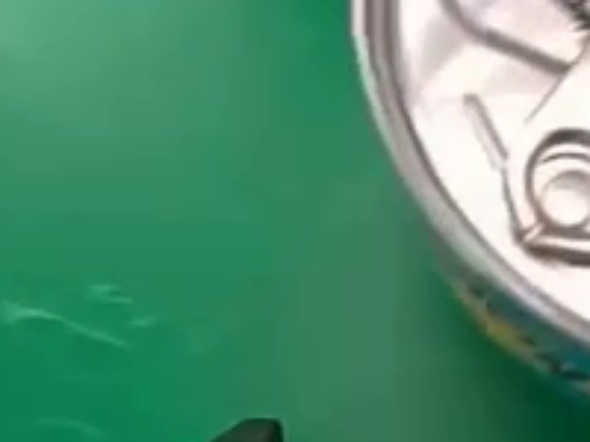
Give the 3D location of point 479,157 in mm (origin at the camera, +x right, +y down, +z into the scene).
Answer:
(16, -5, 81)

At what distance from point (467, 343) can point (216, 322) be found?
3.1 centimetres

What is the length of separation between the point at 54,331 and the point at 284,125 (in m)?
0.04

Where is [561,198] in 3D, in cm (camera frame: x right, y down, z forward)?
(2.2, -0.2, 7.8)

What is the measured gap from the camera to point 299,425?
0.376ft

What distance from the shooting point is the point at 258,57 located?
0.13 metres

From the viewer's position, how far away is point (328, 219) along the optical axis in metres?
0.12

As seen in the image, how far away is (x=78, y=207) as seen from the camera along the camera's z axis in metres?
0.13

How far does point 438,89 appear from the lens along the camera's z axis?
0.08 metres

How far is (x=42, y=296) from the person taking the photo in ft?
0.42

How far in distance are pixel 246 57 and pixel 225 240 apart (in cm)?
2.6

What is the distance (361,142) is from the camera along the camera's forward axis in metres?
0.13

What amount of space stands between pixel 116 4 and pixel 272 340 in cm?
5.5

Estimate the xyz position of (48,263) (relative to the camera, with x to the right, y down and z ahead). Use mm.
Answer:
(-31, 6, 130)

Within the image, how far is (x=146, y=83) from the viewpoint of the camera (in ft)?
0.45

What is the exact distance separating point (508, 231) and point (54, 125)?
0.08 metres

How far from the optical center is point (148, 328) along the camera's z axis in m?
0.12
